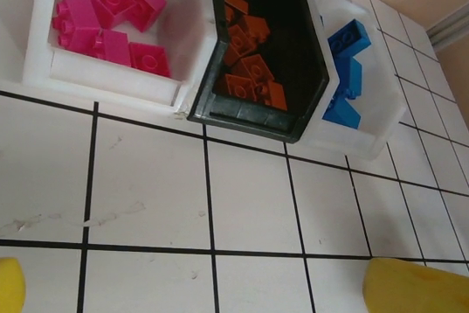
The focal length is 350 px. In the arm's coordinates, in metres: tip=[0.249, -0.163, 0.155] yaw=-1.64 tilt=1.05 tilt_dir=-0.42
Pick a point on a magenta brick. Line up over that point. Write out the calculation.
Magenta brick: pixel (151, 3)
Where the gripper would land: (64, 305)
Offset right in the image ~ 0.025 m
Offset up in the image ~ 0.237 m
Image right, in the arm's axes = (cos(yaw), sin(yaw)) = (cos(-1.64), sin(-1.64)) = (-0.069, -0.998)
Image up, in the arm's axes = (-sin(yaw), cos(yaw)) = (0.998, -0.069)
Move = offset right * image right + offset up * image up = 0.025 * (-0.069, -0.998) + 0.237 * (0.998, -0.069) = (0.235, -0.041) m
Target = tip + move = (0.249, -0.163) + (0.235, -0.041) = (0.484, -0.204) m
Distance to move = sqrt(0.235**2 + (-0.041)**2) = 0.239 m
Lined up before the move (within 0.02 m)? 0.239 >= 0.02, so no
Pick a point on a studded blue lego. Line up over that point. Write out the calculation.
Studded blue lego: pixel (351, 39)
Where the gripper would land: (64, 305)
Offset right in the image ~ 0.252 m
Offset up in the image ~ 0.279 m
Image right, in the arm's axes = (cos(yaw), sin(yaw)) = (cos(-1.64), sin(-1.64)) = (-0.069, -0.998)
Image up, in the arm's axes = (-sin(yaw), cos(yaw)) = (0.998, -0.069)
Move = offset right * image right + offset up * image up = 0.252 * (-0.069, -0.998) + 0.279 * (0.998, -0.069) = (0.261, -0.271) m
Target = tip + move = (0.249, -0.163) + (0.261, -0.271) = (0.510, -0.434) m
Distance to move = sqrt(0.261**2 + (-0.271)**2) = 0.376 m
Lined up before the move (within 0.02 m)? 0.376 >= 0.02, so no
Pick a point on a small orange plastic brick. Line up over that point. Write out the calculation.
Small orange plastic brick: pixel (256, 28)
Where the gripper would land: (64, 305)
Offset right in the image ~ 0.142 m
Offset up in the image ~ 0.268 m
Image right, in the arm's axes = (cos(yaw), sin(yaw)) = (cos(-1.64), sin(-1.64)) = (-0.069, -0.998)
Image up, in the arm's axes = (-sin(yaw), cos(yaw)) = (0.998, -0.069)
Move = offset right * image right + offset up * image up = 0.142 * (-0.069, -0.998) + 0.268 * (0.998, -0.069) = (0.258, -0.160) m
Target = tip + move = (0.249, -0.163) + (0.258, -0.160) = (0.507, -0.323) m
Distance to move = sqrt(0.258**2 + (-0.160)**2) = 0.304 m
Lined up before the move (within 0.02 m)? 0.304 >= 0.02, so no
